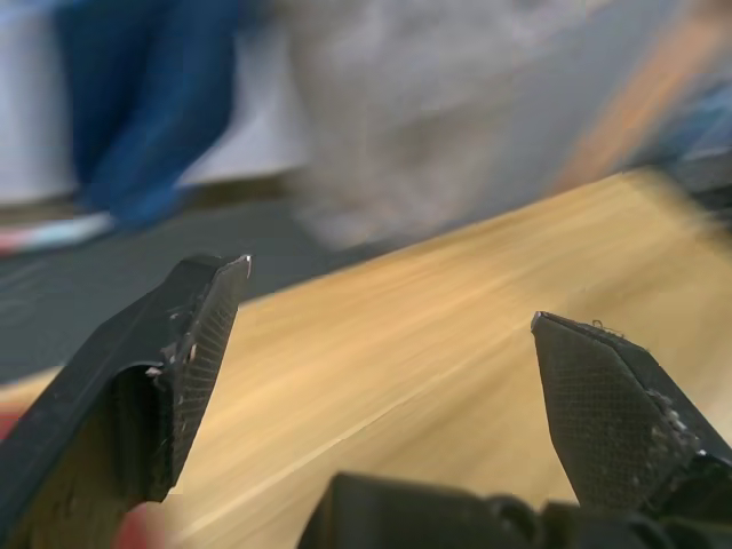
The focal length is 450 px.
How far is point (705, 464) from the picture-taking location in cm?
5.9

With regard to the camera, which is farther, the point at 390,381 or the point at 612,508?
the point at 390,381

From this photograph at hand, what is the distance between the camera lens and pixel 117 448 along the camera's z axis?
60mm

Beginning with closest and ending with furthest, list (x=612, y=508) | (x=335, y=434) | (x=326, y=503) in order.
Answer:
(x=326, y=503), (x=612, y=508), (x=335, y=434)

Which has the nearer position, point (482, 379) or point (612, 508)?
point (612, 508)

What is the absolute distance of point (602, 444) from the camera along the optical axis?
0.075 metres

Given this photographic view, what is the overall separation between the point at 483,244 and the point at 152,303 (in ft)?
1.192

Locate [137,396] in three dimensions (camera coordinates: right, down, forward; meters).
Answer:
(-0.031, 0.016, 0.060)

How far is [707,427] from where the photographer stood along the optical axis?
0.204 feet

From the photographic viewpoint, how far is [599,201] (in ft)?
1.623

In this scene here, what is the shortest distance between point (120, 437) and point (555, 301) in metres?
0.357

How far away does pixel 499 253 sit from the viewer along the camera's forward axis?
396 mm

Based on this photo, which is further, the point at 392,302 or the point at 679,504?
the point at 392,302

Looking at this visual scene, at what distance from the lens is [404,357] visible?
297mm

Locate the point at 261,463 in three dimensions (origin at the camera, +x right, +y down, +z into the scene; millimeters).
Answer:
(-53, 98, 232)

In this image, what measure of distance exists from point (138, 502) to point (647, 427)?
7.8 centimetres

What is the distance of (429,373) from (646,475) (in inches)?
8.99

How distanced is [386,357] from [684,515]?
23.6 centimetres

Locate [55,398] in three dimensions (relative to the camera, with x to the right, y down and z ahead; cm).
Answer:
(-3.9, 1.5, 5.6)

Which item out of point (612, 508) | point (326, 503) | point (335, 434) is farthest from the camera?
point (335, 434)

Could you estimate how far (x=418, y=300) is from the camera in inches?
13.34

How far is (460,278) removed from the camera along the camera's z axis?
36.5 centimetres

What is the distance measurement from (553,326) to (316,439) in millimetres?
182
